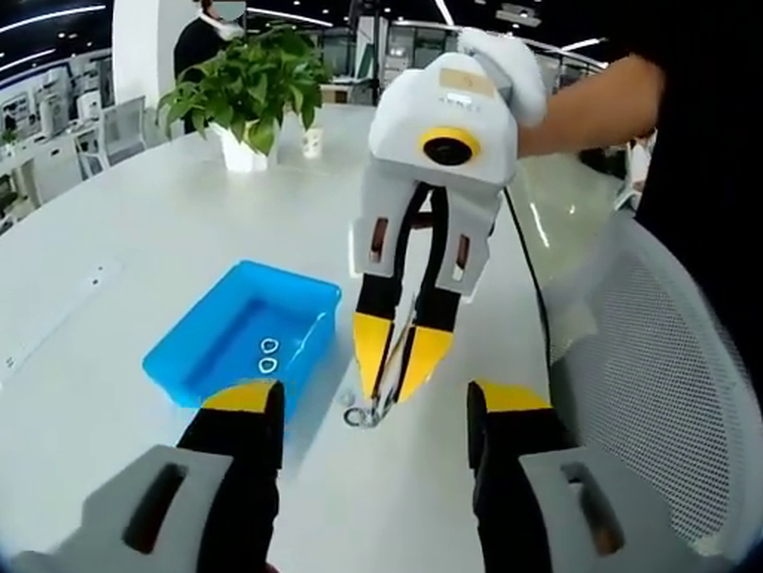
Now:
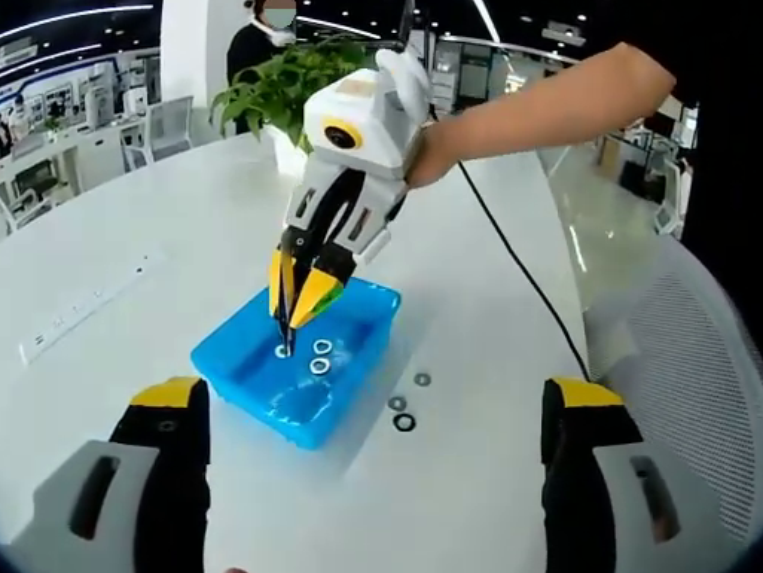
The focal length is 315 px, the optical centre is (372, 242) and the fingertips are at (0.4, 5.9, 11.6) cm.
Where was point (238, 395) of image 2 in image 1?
[190, 399]
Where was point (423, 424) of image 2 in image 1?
[373, 418]
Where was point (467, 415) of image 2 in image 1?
[418, 407]
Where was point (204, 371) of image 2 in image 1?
[155, 378]
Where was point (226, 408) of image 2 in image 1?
[181, 412]
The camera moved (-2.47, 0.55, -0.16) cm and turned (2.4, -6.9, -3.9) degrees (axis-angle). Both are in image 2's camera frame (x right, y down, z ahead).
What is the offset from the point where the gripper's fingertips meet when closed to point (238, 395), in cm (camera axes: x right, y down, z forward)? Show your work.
Same point in image 1: (190, 399)
Lens distortion: too large to triangulate
Depth ≈ 19.4 cm
Right of the camera ≈ -9.7 cm
Down from the camera ≈ 11.1 cm
Offset = (right, down, depth) - fingertips = (-9.7, 11.1, 19.4) - (0.4, 5.9, 11.6) = (-10.1, 5.2, 7.8) cm
Between the fingers? no
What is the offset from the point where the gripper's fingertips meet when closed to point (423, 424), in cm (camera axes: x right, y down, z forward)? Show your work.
Same point in image 1: (373, 418)
Lens distortion: too large to triangulate
Depth ≈ 22.9 cm
Right of the camera ≈ 4.2 cm
Down from the camera ≈ 15.2 cm
Offset = (right, down, depth) - fingertips = (4.2, 15.2, 22.9) - (0.4, 5.9, 11.6) = (3.8, 9.3, 11.3) cm
Between the fingers? no
